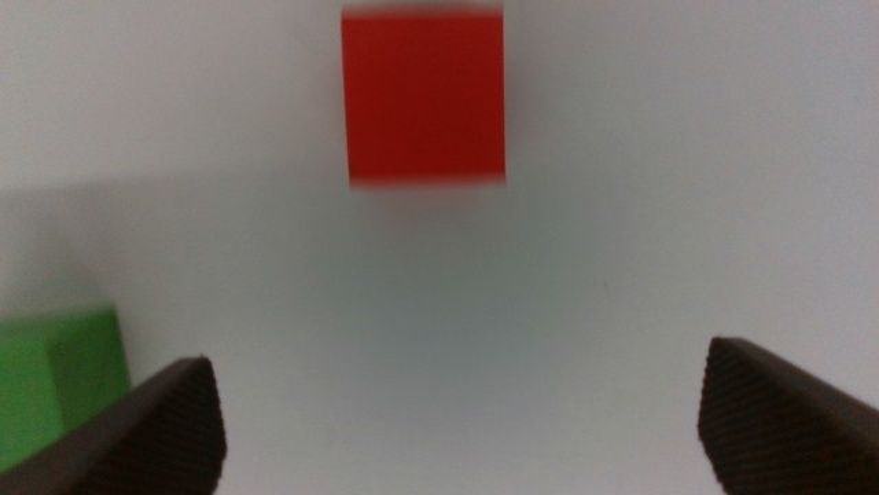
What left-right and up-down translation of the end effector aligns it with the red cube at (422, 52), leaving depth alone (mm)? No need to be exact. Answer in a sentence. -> Slide 11 mm to the left and 63 mm up.
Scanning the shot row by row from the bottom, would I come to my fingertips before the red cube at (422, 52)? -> Yes.
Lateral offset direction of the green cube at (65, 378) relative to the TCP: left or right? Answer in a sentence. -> That's left.
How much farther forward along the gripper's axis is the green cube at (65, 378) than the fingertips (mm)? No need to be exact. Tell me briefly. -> 70 mm.
